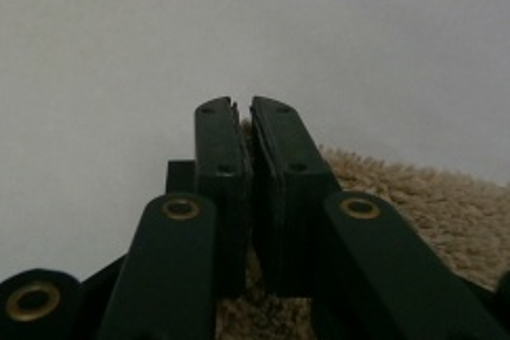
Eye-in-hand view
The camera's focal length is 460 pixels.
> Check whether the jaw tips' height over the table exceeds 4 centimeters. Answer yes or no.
No.
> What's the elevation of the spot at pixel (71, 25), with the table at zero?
~0.0 centimeters.
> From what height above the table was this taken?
~13.1 centimeters.
